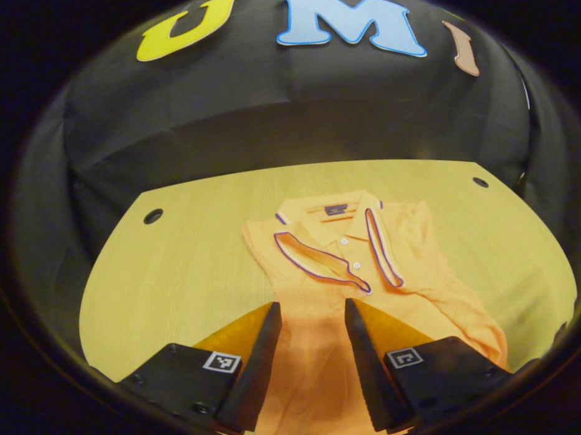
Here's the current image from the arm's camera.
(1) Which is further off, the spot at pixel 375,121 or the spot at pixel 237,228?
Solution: spot at pixel 375,121
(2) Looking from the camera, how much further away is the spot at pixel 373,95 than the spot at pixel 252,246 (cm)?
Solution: 10.1
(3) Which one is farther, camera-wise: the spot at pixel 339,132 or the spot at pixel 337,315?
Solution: spot at pixel 339,132
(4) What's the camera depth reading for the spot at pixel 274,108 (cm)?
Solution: 41.8
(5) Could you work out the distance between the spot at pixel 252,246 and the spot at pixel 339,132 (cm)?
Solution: 39.3
